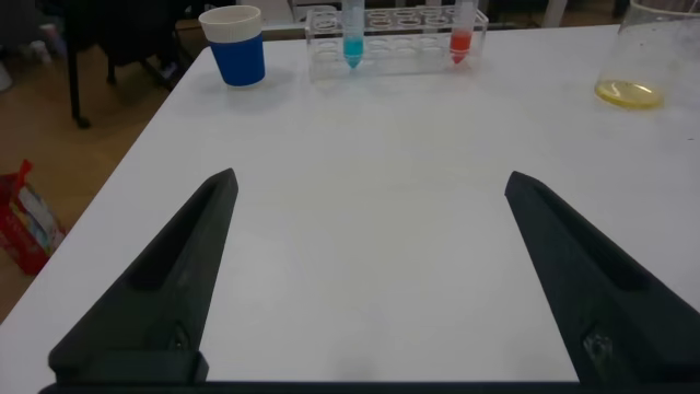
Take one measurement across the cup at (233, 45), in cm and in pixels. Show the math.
True size ≈ 6.4 cm
Edge pixels: (211, 47), (262, 44)
Size in pixels = √((262 − 211)² + (47 − 44)²) = 51 px
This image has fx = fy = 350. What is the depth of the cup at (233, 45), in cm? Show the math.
Distance = focal length × true size ÷ size in pixels = 350 × 6.4 ÷ 51 = 43.9 cm
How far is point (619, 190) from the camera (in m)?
0.32
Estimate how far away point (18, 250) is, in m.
1.06
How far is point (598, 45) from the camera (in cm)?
55.6
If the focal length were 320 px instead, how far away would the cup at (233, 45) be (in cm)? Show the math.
Distance = focal length × true size ÷ size in pixels = 320 × 6.4 ÷ 51 = 40.2 cm
